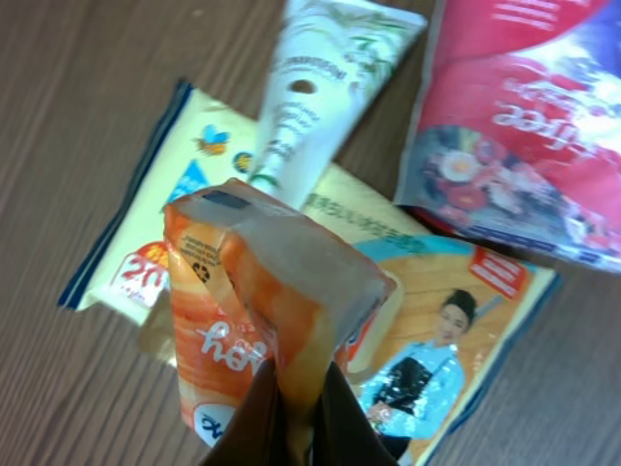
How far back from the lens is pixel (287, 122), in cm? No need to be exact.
Close to 20 centimeters.

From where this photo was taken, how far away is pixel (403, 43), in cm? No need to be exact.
Somewhere near 22 centimeters.

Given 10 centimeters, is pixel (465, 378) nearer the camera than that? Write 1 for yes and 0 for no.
0

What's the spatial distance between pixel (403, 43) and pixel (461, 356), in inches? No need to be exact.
6 inches or so.

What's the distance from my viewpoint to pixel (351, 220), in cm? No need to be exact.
The depth is 21 centimeters.

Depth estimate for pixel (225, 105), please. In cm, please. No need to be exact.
24 centimeters.

